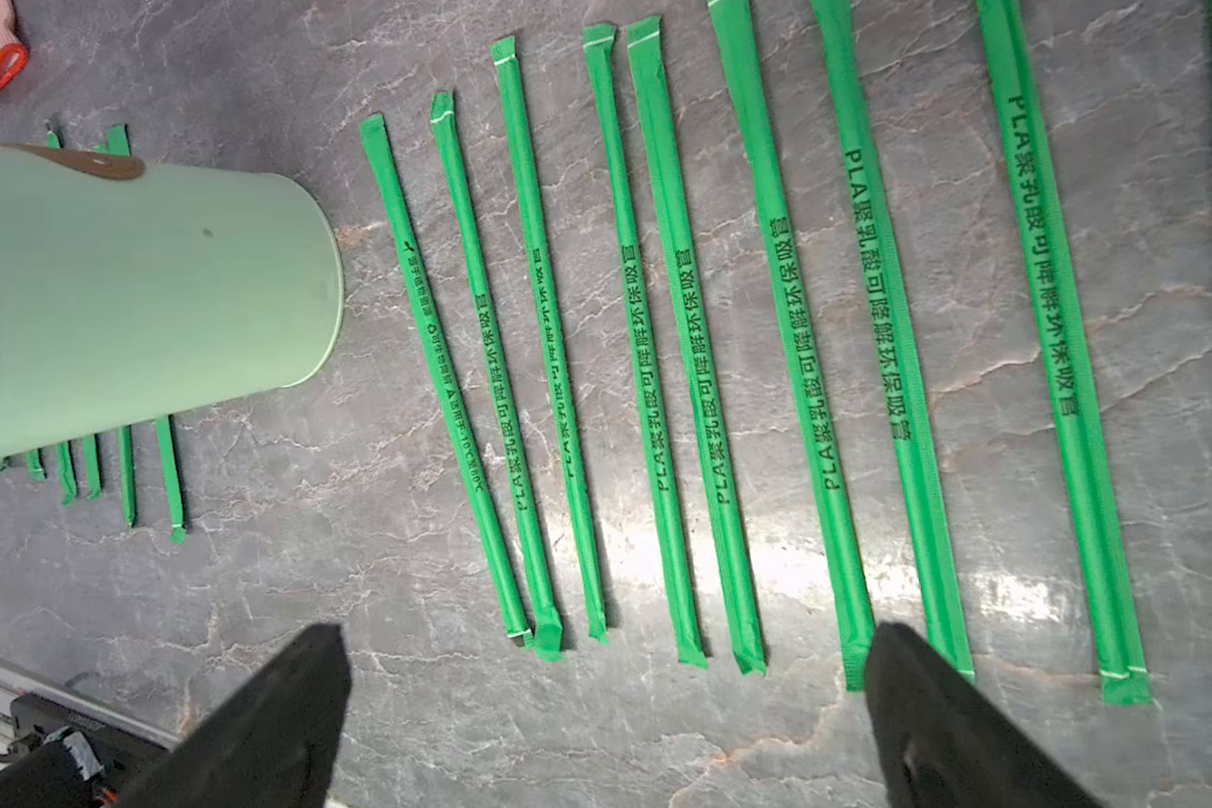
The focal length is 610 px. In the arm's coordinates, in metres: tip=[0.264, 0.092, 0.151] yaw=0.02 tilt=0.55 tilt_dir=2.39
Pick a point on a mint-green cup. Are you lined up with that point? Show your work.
Mint-green cup: at (20, 301)
Going straight down, the gripper lands at: (758, 433)
Gap right in the picture ≈ -0.206 m
Gap up in the picture ≈ 0.046 m
Picture right, in the arm's axes = (cos(yaw), sin(yaw)) = (cos(0.02), sin(0.02)) = (1.000, 0.020)
Picture up, in the arm's axes = (-sin(yaw), cos(yaw)) = (-0.020, 1.000)
Move = gap right · picture right + gap up · picture up = -0.206 · (1.000, 0.020) + 0.046 · (-0.020, 1.000) = (-0.207, 0.042) m
Target = tip + move = (0.264, 0.092) + (-0.207, 0.042) = (0.057, 0.134) m
Distance to move = √((-0.207)² + 0.042²) = 0.211 m
Lined up (within 0.02 m)? 0.211 ≥ 0.02, so no
